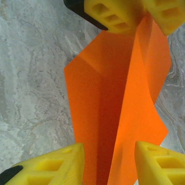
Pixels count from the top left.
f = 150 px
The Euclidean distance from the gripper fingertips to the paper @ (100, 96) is sixty-three millimetres.
